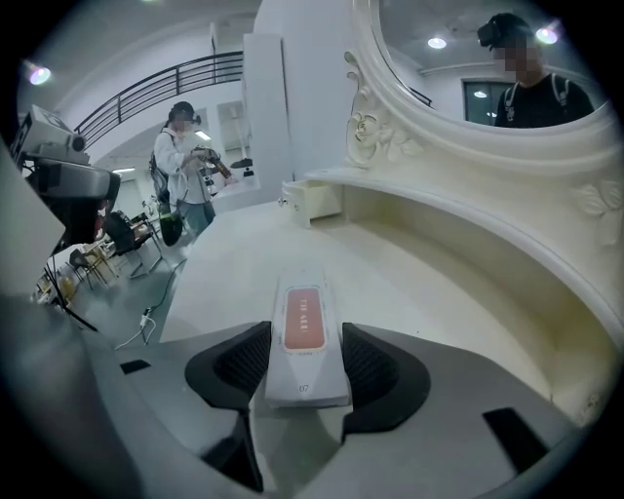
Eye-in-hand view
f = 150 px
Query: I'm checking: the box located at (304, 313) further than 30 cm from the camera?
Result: no
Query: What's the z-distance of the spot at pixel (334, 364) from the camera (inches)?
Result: Looks like 3.3 in.
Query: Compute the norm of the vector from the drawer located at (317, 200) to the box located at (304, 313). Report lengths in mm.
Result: Close to 212 mm.
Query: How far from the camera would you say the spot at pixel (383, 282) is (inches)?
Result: The camera is 6.1 in from the spot at pixel (383, 282).
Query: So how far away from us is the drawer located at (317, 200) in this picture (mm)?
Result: Its depth is about 267 mm.
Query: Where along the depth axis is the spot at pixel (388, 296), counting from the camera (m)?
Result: 0.137 m or so.
